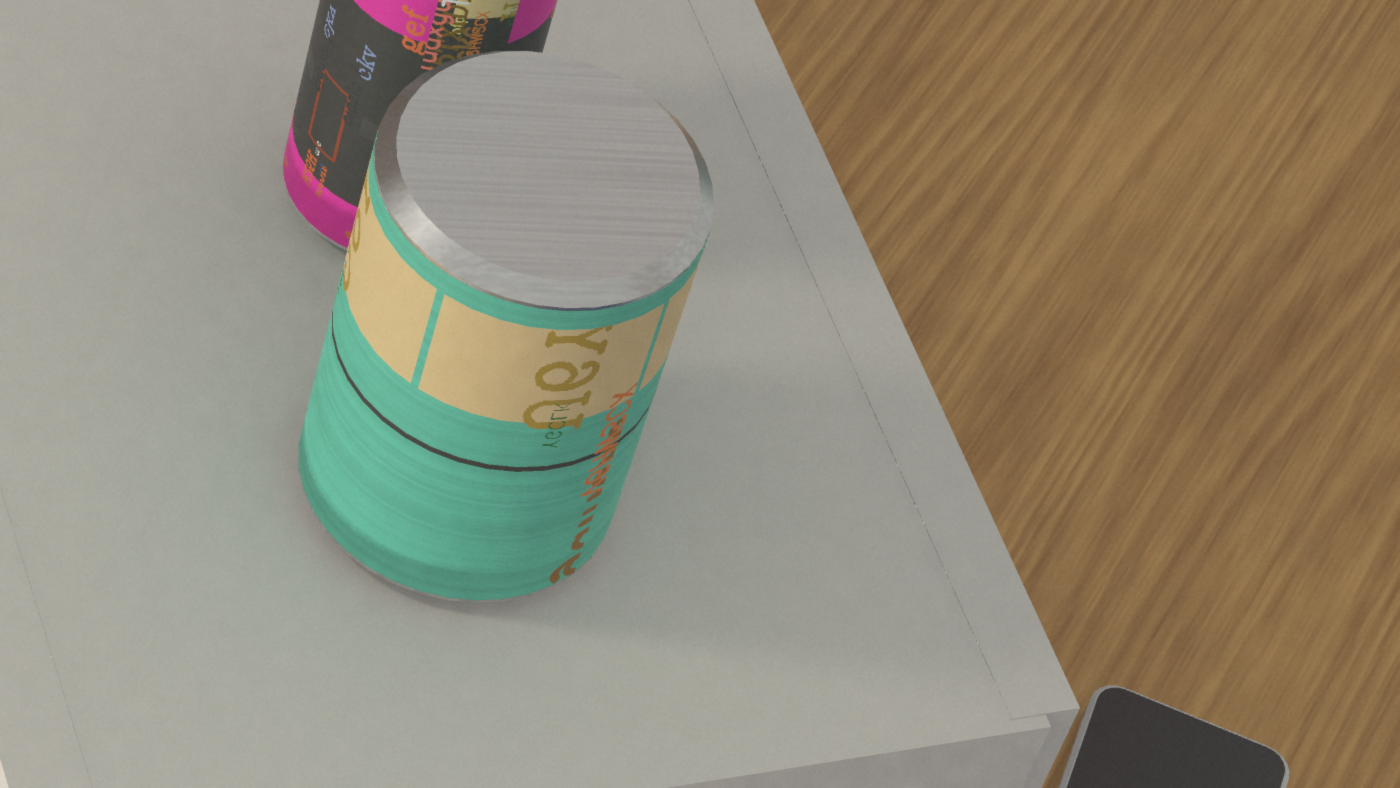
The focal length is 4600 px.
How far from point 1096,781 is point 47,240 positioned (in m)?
0.519

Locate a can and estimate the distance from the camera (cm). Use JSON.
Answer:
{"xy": [501, 323], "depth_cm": 96.4}

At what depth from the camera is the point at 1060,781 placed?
1491 millimetres

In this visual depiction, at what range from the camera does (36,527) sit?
102.6 centimetres

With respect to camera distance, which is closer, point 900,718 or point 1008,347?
point 900,718

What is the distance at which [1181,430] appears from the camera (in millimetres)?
1607

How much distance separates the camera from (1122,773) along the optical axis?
1.491 metres

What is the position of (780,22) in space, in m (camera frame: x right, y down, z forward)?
(0.030, -0.137, 1.693)

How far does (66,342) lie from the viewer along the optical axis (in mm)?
1063

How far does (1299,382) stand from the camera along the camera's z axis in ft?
5.363

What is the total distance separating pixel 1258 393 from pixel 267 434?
64.1 cm

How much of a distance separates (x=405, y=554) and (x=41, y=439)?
89mm

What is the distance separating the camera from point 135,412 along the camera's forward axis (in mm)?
1054

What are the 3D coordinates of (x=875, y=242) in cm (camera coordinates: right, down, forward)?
(6.2, -5.4, 163.2)

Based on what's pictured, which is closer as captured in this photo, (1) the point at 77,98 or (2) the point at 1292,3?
(1) the point at 77,98

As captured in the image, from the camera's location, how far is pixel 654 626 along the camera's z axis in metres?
1.048

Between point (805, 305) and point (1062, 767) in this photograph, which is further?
point (1062, 767)

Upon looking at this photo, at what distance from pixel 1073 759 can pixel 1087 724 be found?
1.6 centimetres
